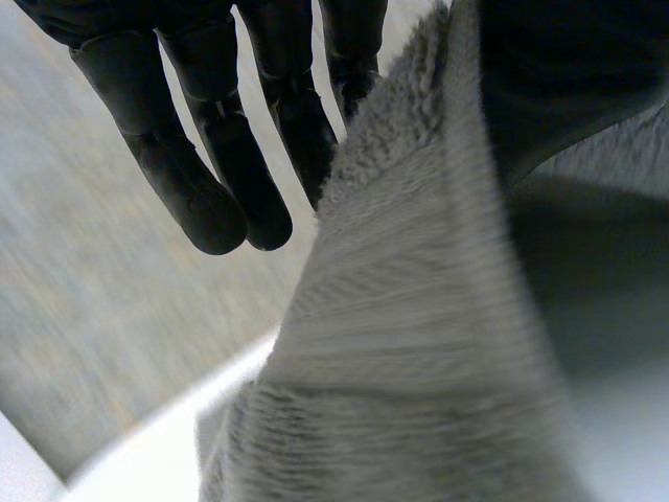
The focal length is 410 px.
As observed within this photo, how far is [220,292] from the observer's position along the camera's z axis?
1.704 ft

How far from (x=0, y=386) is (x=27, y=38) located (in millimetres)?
394

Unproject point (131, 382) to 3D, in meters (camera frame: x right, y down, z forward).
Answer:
(-0.249, 0.156, 0.496)

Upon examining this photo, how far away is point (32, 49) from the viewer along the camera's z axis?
1.501 ft

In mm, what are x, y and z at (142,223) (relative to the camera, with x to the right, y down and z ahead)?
(-233, -38, 494)

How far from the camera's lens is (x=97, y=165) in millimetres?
479

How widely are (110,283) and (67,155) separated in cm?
15.6

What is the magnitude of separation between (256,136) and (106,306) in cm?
27.7

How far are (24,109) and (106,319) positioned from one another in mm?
255

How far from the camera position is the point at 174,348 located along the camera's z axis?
0.508m

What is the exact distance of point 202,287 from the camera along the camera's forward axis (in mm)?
514

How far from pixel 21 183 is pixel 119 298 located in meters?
0.167

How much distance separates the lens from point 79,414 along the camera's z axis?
1.586 feet

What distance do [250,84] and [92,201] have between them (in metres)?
0.238

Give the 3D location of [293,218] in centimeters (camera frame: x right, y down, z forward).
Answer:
(-5.6, -4.8, 54.0)

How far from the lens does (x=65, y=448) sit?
47.7 cm

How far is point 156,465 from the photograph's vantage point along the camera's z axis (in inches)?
15.93

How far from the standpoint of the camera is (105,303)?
1.597 ft
